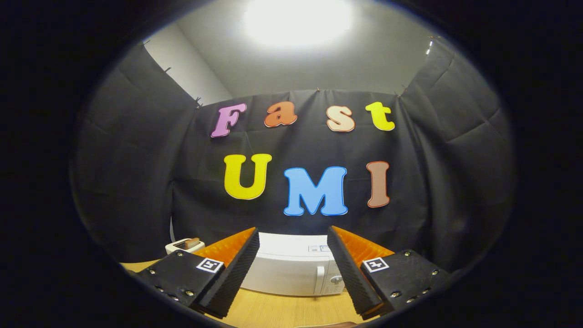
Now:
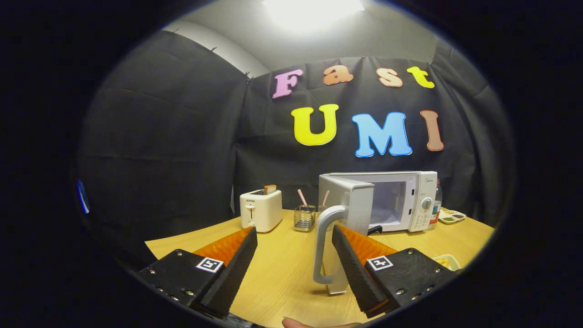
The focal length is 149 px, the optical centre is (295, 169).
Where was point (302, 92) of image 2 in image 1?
[239, 134]
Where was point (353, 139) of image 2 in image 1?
[283, 196]
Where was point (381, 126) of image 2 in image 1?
[316, 184]
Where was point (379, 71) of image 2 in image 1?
[330, 110]
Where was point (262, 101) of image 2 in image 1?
[200, 139]
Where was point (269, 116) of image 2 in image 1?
[204, 158]
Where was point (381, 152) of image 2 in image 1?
[312, 211]
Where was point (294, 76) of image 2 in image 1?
[236, 112]
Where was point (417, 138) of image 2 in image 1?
[357, 195]
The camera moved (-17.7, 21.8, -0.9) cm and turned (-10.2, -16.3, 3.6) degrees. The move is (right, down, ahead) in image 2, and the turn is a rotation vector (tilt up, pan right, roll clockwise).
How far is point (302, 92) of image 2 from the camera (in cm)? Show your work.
Match in image 1: (239, 134)
Lens distortion: too large to triangulate
Depth by eye ≈ 96.5 cm
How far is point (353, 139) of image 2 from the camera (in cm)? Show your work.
Match in image 1: (283, 196)
Lens distortion: too large to triangulate
Depth by eye ≈ 80.7 cm
